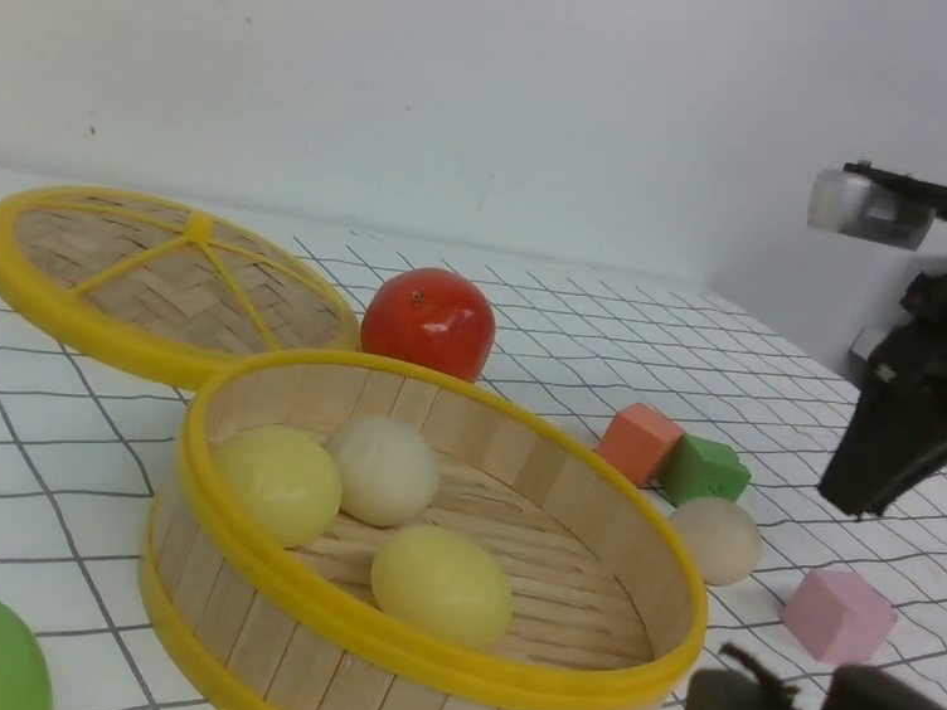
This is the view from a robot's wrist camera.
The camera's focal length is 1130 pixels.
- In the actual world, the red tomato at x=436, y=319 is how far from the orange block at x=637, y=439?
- Around 0.151 m.
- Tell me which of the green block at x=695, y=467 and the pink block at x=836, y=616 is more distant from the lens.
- The green block.
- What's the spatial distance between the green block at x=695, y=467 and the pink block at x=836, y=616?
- Around 0.127 m.
